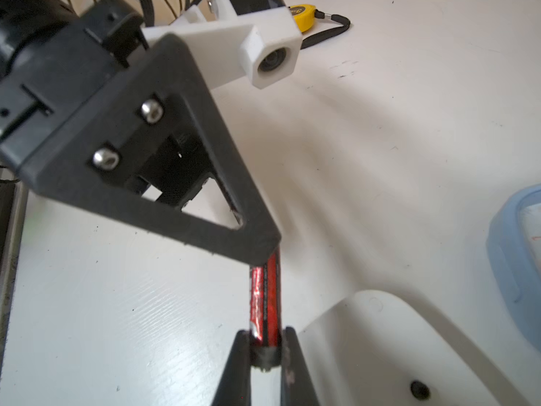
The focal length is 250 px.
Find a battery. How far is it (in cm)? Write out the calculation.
Location: (265, 297)
Endpoints: (250, 310), (281, 309)
Span in the image = √((281 - 250)² + (310 - 309)²) = 31 px
True span ≈ 1.2 cm
Distance from the camera = focal length · true span / span in the image = 250 · 1.2 / 31 = 9.7 cm
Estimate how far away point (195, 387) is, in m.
0.162
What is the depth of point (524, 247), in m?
0.130
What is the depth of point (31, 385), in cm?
19.3
